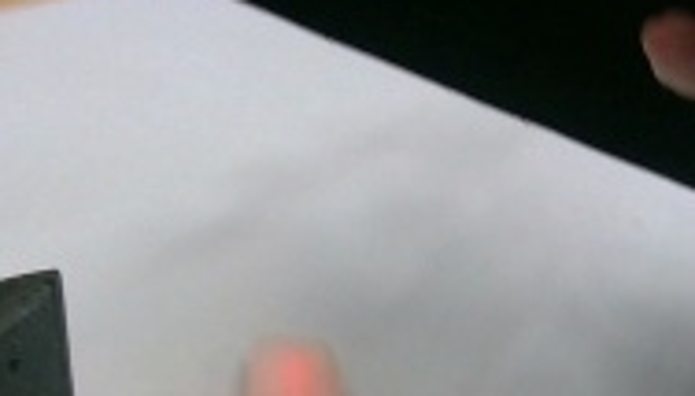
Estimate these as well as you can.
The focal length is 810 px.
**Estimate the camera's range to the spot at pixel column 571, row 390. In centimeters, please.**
25.8

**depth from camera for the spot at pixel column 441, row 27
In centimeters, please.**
103.5

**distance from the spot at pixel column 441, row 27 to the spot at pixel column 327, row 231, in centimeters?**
77.1

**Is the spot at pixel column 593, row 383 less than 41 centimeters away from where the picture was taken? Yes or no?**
Yes

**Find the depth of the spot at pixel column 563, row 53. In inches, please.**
37.3

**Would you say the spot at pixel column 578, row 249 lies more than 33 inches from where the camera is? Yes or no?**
No

